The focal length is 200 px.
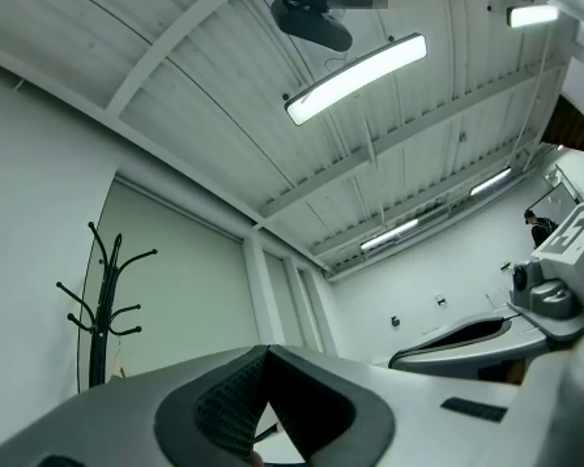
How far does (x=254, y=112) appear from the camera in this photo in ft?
4.970

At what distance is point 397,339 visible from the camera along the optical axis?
373.4cm

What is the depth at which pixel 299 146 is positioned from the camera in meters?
1.943

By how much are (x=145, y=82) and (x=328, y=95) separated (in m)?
1.301

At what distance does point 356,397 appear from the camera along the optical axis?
0.173 ft

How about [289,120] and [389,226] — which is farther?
[389,226]

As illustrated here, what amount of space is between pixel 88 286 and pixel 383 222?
3.774m

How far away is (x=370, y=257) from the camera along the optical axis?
14.564 feet

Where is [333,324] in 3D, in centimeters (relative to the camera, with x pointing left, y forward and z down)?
(-83.8, 356.1, 173.3)

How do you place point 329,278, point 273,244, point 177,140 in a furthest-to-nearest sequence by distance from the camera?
point 329,278 → point 273,244 → point 177,140

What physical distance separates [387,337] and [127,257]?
4.760 metres

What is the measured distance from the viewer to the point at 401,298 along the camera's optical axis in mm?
4053

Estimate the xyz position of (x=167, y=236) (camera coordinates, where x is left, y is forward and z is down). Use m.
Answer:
(1.003, 1.412, 0.012)

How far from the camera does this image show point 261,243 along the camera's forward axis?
8.630ft

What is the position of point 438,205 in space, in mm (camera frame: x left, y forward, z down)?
(-3053, 3718, -625)

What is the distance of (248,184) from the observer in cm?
214.3

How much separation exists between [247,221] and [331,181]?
1102 mm

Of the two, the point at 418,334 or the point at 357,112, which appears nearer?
the point at 357,112

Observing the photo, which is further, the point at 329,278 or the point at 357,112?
the point at 329,278

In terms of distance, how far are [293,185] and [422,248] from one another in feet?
12.039

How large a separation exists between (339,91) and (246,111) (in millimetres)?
742

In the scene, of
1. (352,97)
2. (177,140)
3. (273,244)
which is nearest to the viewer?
(177,140)

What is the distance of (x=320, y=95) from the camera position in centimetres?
124.9
